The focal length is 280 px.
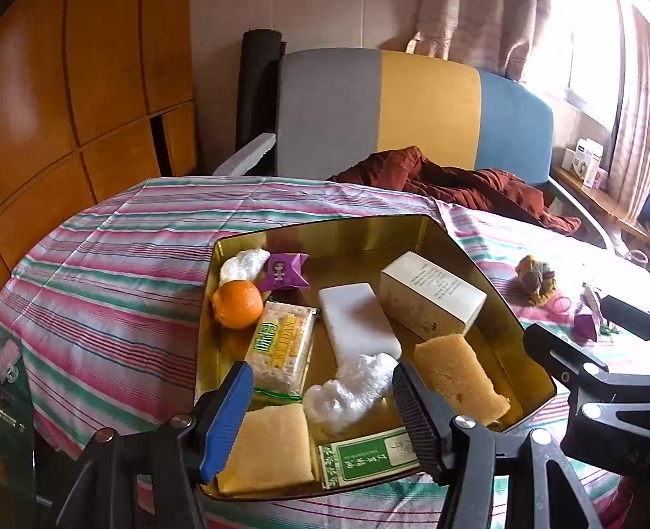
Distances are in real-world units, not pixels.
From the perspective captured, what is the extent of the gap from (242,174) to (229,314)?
58.5 cm

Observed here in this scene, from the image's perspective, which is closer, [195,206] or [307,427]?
[307,427]

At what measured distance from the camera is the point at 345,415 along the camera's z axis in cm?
16.7

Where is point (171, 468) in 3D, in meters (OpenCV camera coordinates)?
(-0.040, 0.051, 0.050)

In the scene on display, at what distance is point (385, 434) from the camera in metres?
0.155

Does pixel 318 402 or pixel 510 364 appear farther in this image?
pixel 510 364

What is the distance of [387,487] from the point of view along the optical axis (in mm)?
152

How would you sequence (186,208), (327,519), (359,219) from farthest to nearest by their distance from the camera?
1. (186,208)
2. (359,219)
3. (327,519)

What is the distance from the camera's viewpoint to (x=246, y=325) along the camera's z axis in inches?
10.05

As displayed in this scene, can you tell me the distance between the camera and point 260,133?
1.026m

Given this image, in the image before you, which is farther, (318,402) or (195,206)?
(195,206)

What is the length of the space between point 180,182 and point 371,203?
0.444 m

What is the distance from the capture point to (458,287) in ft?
0.792

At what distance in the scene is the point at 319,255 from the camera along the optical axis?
0.361 metres

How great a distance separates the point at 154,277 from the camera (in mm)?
335

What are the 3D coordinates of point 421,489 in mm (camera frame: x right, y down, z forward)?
(73, 163, 148)

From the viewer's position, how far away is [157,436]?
0.199ft

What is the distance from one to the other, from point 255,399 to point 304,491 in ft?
0.288

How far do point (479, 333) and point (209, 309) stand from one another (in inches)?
10.96

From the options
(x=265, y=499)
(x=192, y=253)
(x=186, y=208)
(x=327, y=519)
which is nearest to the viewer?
(x=265, y=499)

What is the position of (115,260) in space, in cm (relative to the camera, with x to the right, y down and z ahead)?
(-34.6, -1.6, 36.9)

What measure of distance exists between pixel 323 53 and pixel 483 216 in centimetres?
83.3

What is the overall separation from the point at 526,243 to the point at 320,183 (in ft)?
1.359
